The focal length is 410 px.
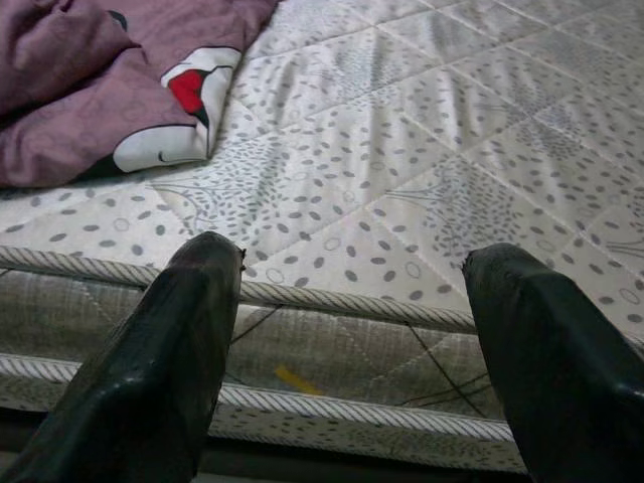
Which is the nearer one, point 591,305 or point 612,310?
point 591,305

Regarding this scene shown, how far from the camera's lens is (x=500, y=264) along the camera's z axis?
0.086 metres

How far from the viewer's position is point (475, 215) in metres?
0.282

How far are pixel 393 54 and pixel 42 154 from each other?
12.77 inches

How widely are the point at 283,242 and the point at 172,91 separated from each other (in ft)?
0.473

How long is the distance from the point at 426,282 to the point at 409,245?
2.8cm

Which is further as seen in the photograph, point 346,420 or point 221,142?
point 221,142

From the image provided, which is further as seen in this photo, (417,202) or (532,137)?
(532,137)

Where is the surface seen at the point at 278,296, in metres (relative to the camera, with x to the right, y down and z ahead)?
(-0.024, 0.034, 0.234)

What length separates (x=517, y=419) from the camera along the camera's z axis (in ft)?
0.253

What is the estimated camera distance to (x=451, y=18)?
0.485 meters

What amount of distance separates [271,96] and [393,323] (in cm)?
22.3

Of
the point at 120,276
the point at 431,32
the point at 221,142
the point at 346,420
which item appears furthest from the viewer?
the point at 431,32

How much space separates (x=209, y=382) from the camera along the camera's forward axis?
7.6cm

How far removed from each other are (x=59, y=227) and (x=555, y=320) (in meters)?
0.268

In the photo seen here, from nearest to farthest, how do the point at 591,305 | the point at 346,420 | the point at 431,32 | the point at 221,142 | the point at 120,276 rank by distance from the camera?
the point at 591,305
the point at 120,276
the point at 346,420
the point at 221,142
the point at 431,32

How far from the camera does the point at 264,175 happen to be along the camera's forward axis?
291 millimetres

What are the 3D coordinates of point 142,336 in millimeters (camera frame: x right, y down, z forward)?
(-26, 15, 61)

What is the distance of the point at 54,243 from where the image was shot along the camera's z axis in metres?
0.241

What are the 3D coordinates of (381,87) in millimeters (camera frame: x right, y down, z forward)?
(56, -138, 375)

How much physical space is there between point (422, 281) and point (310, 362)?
0.082 m

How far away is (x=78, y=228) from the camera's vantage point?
248mm

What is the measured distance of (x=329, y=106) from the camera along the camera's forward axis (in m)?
0.350
